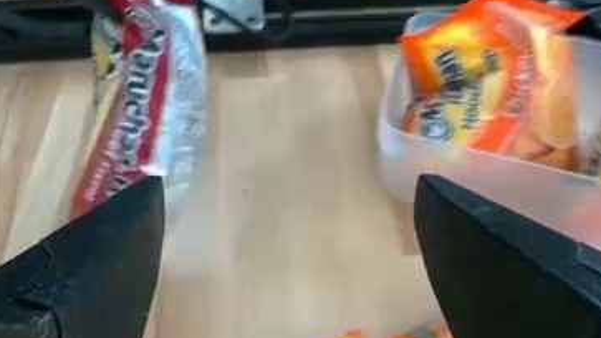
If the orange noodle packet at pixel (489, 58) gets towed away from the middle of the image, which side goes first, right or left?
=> right
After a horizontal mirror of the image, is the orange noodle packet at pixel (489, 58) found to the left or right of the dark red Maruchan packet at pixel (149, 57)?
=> left
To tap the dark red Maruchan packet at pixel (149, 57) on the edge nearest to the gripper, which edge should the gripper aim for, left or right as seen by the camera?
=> right
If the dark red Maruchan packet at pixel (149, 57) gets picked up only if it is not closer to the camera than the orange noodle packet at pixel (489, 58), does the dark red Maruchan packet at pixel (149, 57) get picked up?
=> no
